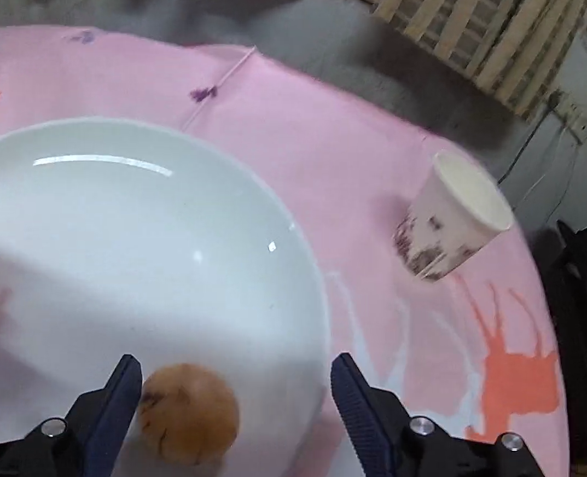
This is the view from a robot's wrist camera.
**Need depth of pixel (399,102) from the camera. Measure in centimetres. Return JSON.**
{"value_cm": 81.7}

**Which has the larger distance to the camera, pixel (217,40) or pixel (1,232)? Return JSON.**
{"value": "pixel (217,40)"}

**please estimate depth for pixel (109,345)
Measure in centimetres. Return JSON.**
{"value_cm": 13.5}

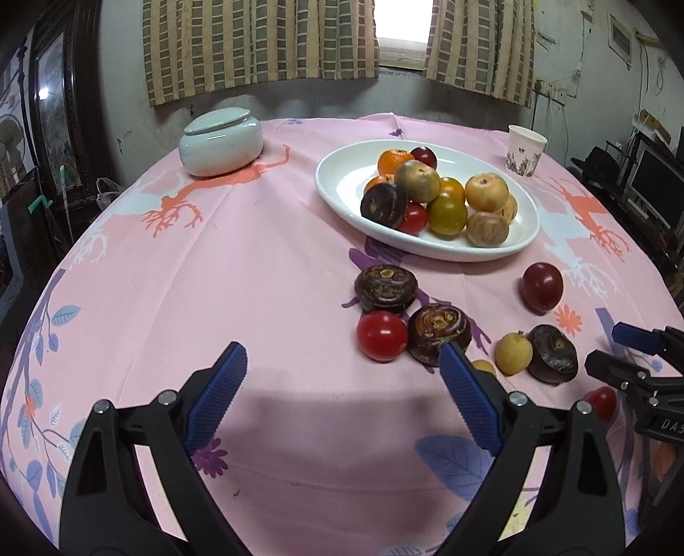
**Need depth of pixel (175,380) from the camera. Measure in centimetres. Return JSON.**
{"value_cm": 13.6}

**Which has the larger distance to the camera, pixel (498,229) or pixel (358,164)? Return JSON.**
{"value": "pixel (358,164)"}

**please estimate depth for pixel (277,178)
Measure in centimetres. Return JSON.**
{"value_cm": 31.1}

